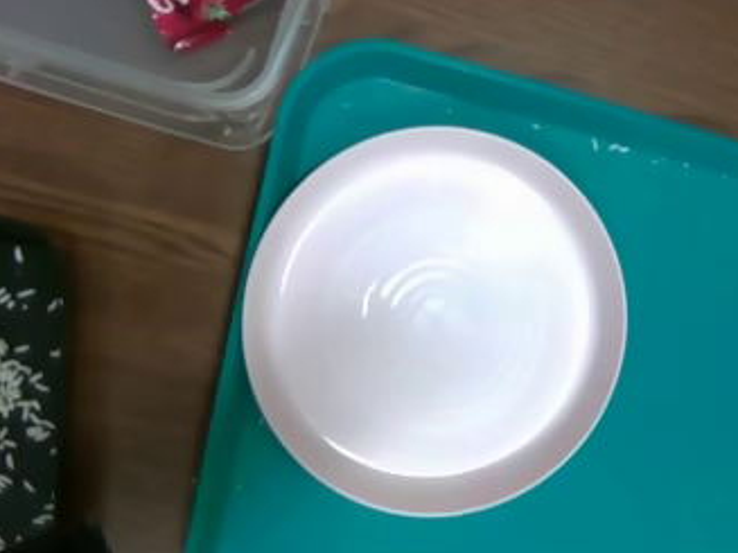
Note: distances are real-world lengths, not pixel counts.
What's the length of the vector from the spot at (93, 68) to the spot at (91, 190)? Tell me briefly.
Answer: About 5.5 cm, straight-line.
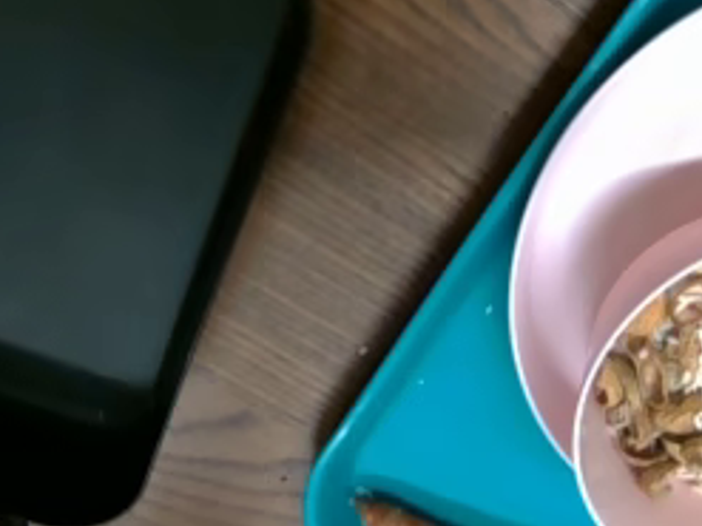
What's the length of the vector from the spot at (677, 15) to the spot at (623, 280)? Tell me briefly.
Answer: About 7.6 cm, straight-line.
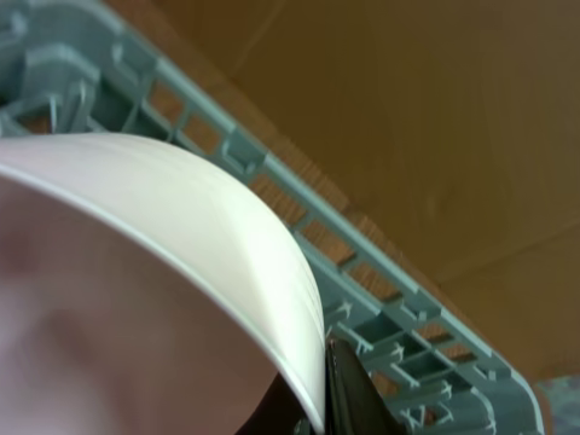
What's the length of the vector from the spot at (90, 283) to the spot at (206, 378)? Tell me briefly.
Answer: About 4.6 cm, straight-line.
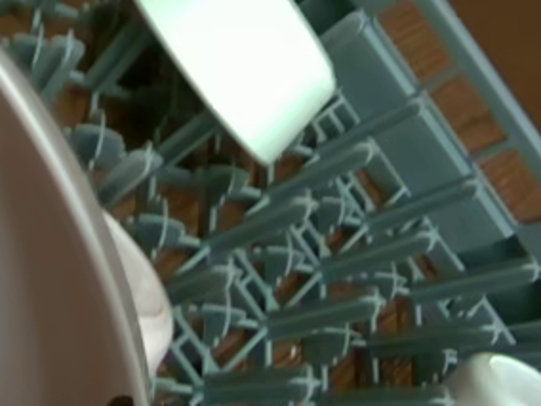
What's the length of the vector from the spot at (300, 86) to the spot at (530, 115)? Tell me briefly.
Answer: About 31.5 cm, straight-line.
